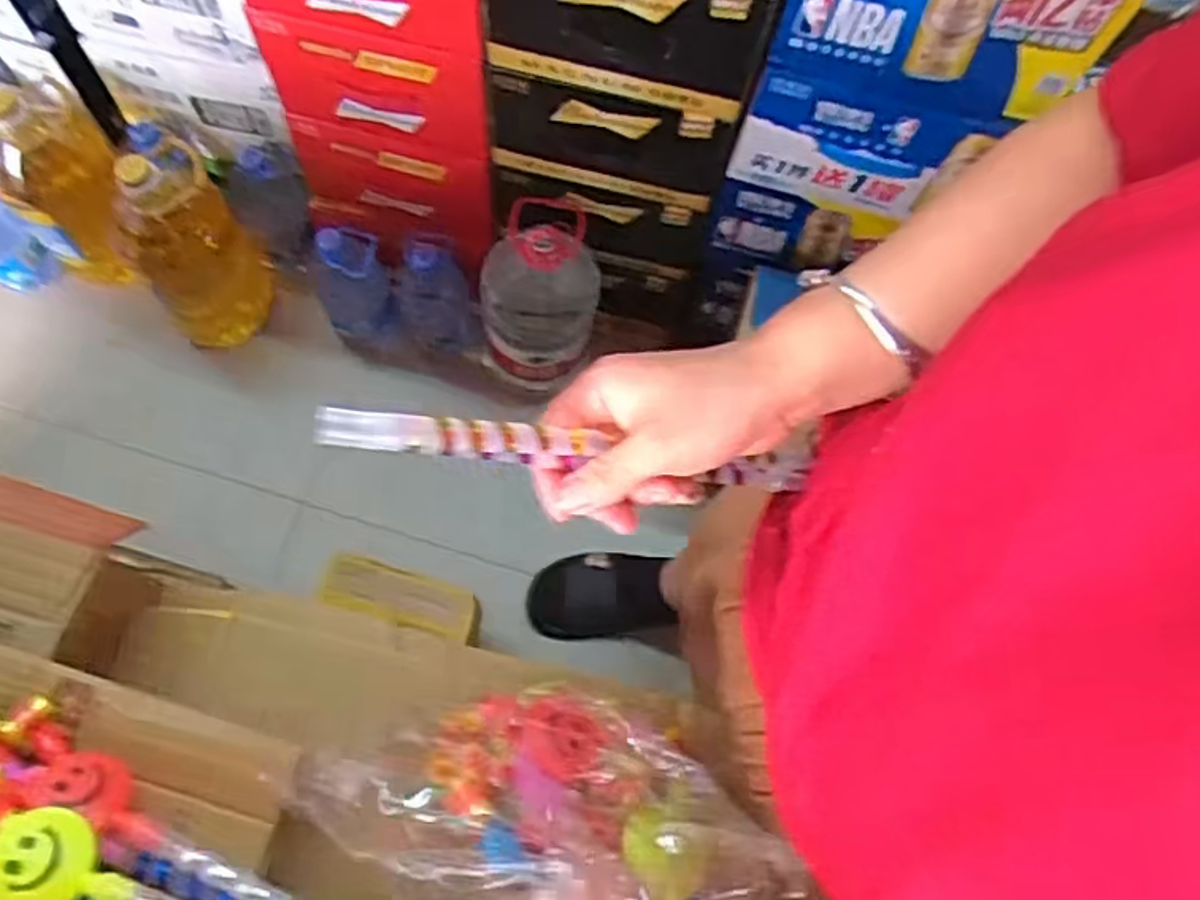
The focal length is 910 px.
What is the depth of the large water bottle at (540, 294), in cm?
123.2
